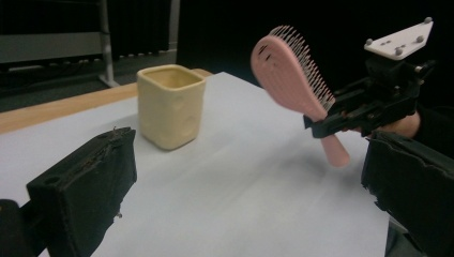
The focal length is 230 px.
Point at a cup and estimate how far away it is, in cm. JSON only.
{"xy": [160, 120], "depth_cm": 33.8}
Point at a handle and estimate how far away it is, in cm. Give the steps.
Pixel: (337, 156)
Endpoints: (327, 155), (343, 147)
Size in pixels = sqrt((343 - 327)^2 + (155 - 147)^2) = 18 px
Physical size: about 2.5 cm
Depth = focal length * physical size / size in pixels = 230 * 2.5 / 18 = 31.9 cm
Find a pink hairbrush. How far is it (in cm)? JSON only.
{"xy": [284, 67], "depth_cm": 24.5}
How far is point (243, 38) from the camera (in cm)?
131.4
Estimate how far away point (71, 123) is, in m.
0.39
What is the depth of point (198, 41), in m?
1.48
